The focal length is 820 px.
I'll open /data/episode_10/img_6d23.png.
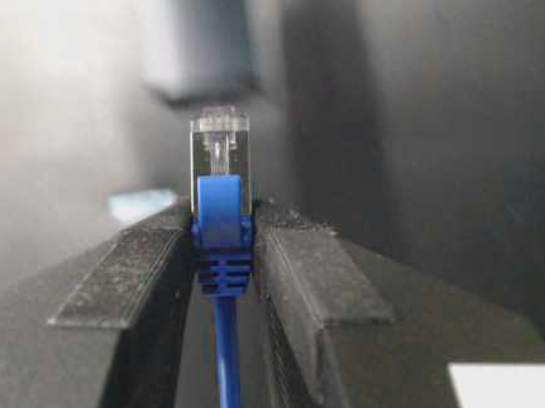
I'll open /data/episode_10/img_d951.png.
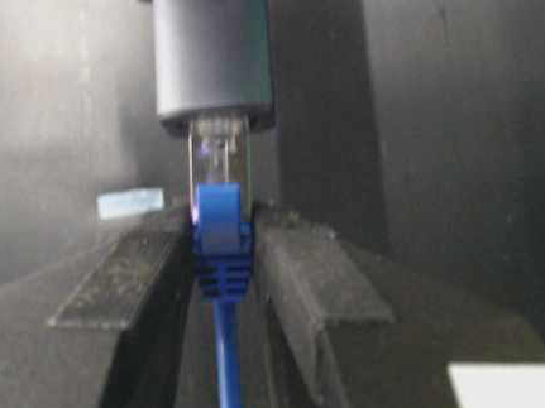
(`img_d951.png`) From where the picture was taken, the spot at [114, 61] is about 22 cm away.
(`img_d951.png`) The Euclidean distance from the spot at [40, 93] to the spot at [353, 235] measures 9 cm.
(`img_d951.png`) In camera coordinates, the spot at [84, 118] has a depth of 22 cm.
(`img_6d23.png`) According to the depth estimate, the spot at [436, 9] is 23 cm from the camera.
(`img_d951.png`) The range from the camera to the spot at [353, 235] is 21 cm.
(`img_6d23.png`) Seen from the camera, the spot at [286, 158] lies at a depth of 22 cm.
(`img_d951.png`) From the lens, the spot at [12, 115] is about 22 cm away.
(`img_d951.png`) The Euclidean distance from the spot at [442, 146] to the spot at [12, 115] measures 12 cm.
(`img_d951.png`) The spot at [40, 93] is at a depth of 22 cm.
